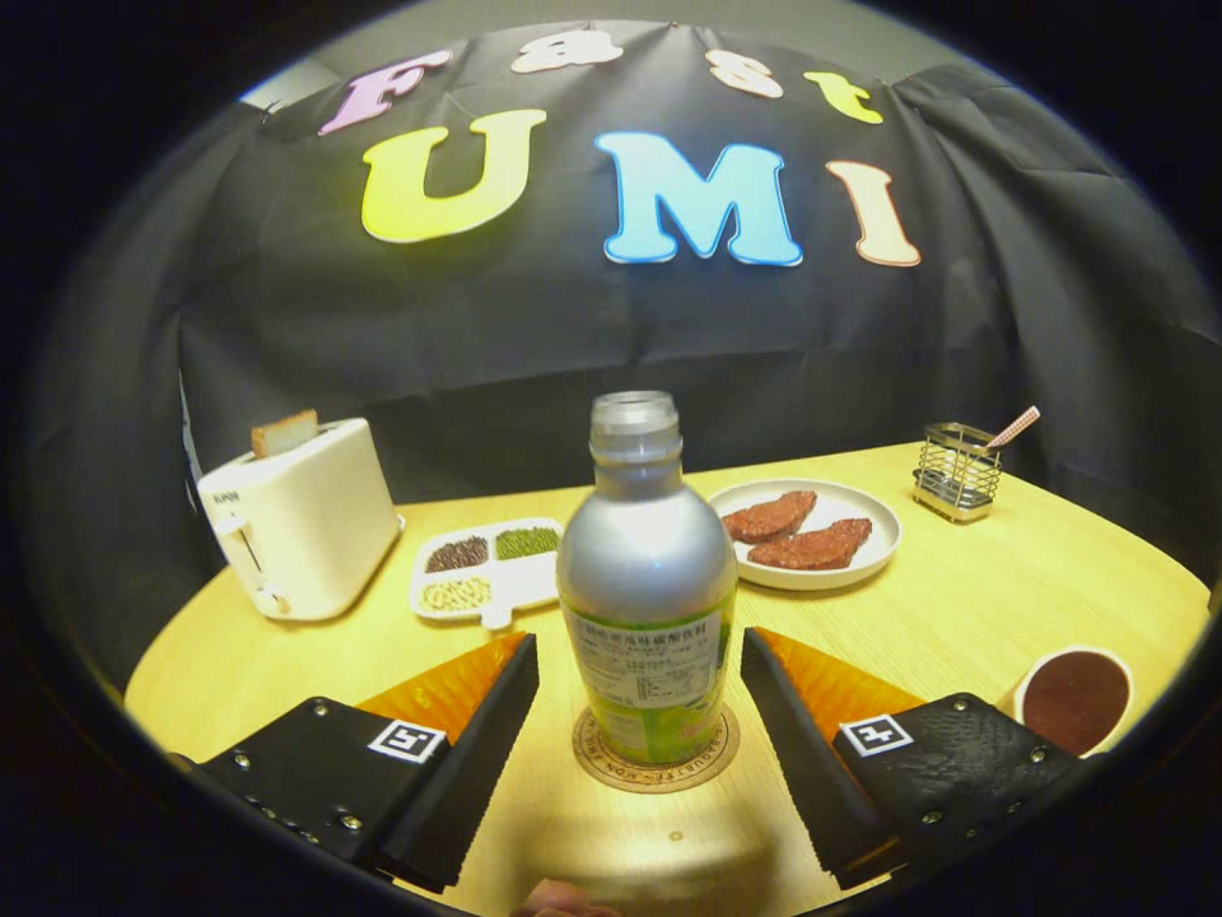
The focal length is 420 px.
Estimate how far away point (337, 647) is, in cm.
23.8
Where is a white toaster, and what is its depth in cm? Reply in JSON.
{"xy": [303, 516], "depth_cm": 24.5}
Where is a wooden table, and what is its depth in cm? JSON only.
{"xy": [984, 599], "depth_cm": 24.0}
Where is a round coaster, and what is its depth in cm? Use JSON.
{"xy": [657, 780], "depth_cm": 14.9}
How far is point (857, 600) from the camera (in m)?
0.275
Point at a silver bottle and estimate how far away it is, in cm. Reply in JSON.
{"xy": [647, 580], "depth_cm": 10.6}
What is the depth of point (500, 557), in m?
0.371
